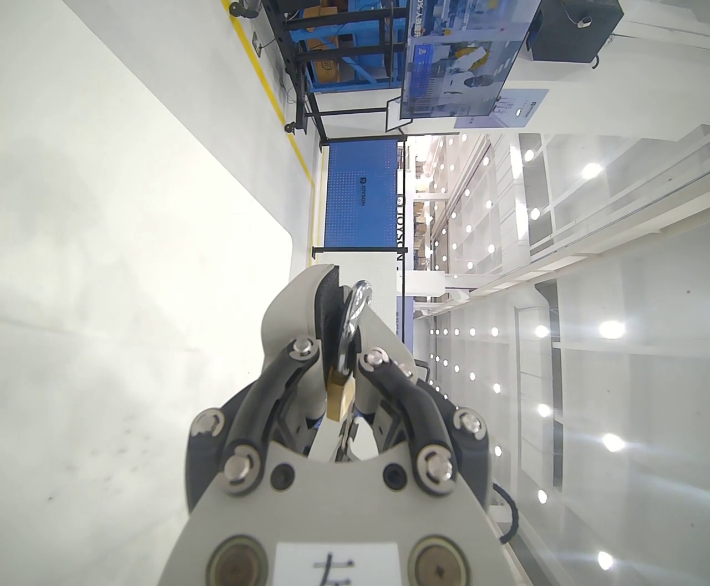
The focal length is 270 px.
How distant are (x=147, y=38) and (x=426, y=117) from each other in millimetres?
2244

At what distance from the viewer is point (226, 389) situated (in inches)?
16.32

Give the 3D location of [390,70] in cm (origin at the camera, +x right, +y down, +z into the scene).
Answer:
(38.3, -185.7, 212.5)

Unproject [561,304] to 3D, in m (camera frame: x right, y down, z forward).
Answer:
(3.946, 0.203, 4.679)

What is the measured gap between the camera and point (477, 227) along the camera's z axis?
655.4cm

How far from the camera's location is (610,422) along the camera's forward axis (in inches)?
151.55

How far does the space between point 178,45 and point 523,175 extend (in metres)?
6.162

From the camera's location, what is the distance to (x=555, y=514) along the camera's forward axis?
485.7 centimetres

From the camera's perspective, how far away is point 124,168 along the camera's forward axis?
22.7cm

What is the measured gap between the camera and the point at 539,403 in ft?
17.163

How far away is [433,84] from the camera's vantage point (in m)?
2.078

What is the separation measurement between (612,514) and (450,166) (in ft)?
24.710

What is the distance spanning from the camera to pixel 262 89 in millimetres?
1846

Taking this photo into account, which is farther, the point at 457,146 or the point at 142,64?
the point at 457,146

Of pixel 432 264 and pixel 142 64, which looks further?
pixel 432 264

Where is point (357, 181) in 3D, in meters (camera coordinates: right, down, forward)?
(0.163, -1.428, 3.360)

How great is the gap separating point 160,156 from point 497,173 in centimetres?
707.3

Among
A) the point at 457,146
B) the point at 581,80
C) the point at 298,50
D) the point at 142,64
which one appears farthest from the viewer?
the point at 457,146

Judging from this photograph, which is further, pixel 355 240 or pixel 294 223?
pixel 355 240

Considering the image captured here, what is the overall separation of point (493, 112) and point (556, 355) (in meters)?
4.484

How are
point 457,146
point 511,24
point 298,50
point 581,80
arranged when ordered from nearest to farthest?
point 511,24 → point 298,50 → point 581,80 → point 457,146

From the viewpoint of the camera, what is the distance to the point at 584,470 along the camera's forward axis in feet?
13.971

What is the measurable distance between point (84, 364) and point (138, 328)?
0.056 metres
